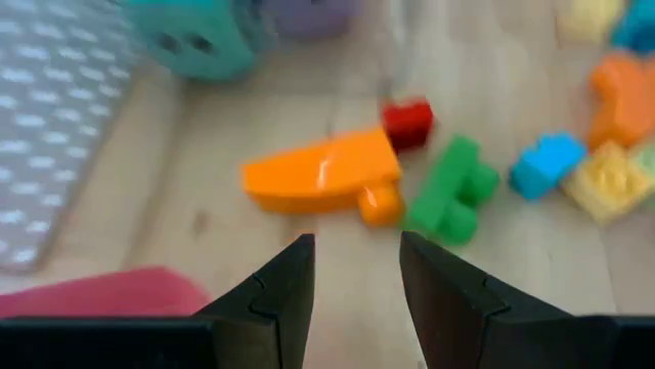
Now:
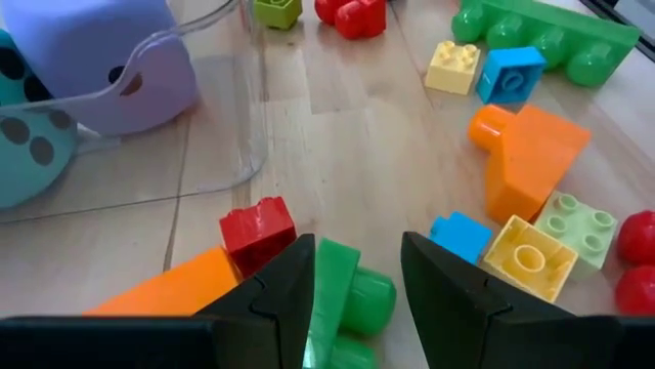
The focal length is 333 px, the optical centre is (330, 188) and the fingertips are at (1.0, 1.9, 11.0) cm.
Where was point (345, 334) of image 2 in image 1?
[458, 200]
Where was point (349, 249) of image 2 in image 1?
[470, 145]
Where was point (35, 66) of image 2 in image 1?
out of view
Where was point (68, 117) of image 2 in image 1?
[258, 14]
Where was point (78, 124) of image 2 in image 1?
[266, 20]
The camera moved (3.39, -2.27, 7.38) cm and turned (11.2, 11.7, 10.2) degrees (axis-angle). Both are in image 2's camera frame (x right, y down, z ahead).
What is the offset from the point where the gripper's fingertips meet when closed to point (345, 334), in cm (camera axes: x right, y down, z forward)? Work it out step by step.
In image 1: (458, 200)
Lens distortion: small
Without the rotation = (458, 200) rotated by (-11.2, -11.7, -10.2) degrees = (392, 247)
Shift in y = 247 - 334 = -87 px
Pixels from centre = 247 - 188 = 59 px
Depth = (focal length × move down - pixels from centre × move ahead) / shift = (333 × (-2.27) - 59 × 7.38) / (-87) = (-755.91 - 435.42) / (-87) = -1191.33 / (-87) = 13.7 cm
Right of the camera = (x - centre x) × depth / focal length = (345 - 330) × 13.7 / 333 = 0.6 cm
Down from the camera = (y - centre y) × depth / focal length = (334 - 188) × 13.7 / 333 = 6.0 cm
Offset = (right, down, depth) - fingertips = (0.6, 6.0, 13.7) - (1.0, 1.9, 11.0) = (-0.4, 4.1, 2.7) cm
Between the fingers? no
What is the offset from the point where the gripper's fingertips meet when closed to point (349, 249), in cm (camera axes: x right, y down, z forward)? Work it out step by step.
In image 1: (470, 145)
Lens distortion: small
Without the rotation = (470, 145) rotated by (-11.2, -11.7, -10.2) degrees = (391, 194)
Shift in y = 194 - 249 = -55 px
Pixels from centre = 194 - 188 = 6 px
Depth = (focal length × move down - pixels from centre × move ahead) / shift = (333 × (-2.27) - 6 × 7.38) / (-55) = (-755.91 - 44.28) / (-55) = -800.19 / (-55) = 14.5 cm
Right of the camera = (x - centre x) × depth / focal length = (349 - 330) × 14.5 / 333 = 0.8 cm
Down from the camera = (y - centre y) × depth / focal length = (249 - 188) × 14.5 / 333 = 2.7 cm
Offset = (right, down, depth) - fingertips = (0.8, 2.7, 14.5) - (1.0, 1.9, 11.0) = (-0.2, 0.8, 3.5) cm
Between the fingers? no
